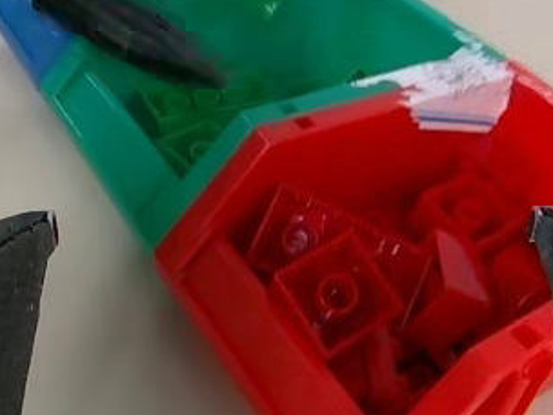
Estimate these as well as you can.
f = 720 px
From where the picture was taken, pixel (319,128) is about 26.2cm away.
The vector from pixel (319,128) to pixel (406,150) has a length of 5.3cm.
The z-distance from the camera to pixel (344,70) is 38.5cm.
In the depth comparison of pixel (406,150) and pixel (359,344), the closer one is pixel (359,344).
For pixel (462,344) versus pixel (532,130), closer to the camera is pixel (462,344).
